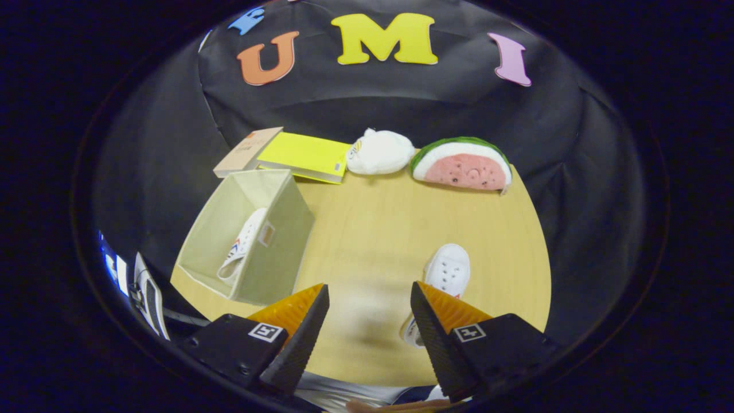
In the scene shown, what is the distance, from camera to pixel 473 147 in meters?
0.39

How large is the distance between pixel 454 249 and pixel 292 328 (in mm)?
297

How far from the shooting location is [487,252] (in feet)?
1.16

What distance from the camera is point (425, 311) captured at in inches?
3.99

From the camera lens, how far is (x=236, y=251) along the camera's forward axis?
1.089 feet

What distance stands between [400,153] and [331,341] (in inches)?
20.07

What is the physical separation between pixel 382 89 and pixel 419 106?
15.0 centimetres

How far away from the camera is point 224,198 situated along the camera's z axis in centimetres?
32.2

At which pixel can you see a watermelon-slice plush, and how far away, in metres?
(461,166), 0.407 metres

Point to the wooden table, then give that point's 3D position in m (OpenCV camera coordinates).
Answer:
(373,229), at (0.003, 0.048, 0.413)

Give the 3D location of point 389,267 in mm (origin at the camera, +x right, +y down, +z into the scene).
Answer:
(34, 127, 351)

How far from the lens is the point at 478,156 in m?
0.39

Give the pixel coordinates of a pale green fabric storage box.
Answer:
(287,240)

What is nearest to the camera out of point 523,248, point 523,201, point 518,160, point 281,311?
point 281,311

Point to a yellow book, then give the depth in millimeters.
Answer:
(303,155), 496 millimeters

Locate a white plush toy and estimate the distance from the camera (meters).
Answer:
[378, 152], 0.450 meters

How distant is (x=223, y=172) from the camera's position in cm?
42.9

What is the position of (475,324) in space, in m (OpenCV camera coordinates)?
(0.053, 0.067, 0.065)

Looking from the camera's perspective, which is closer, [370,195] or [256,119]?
[370,195]

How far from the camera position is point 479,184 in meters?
0.43

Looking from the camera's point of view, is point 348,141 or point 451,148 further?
point 348,141

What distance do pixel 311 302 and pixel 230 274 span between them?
352mm
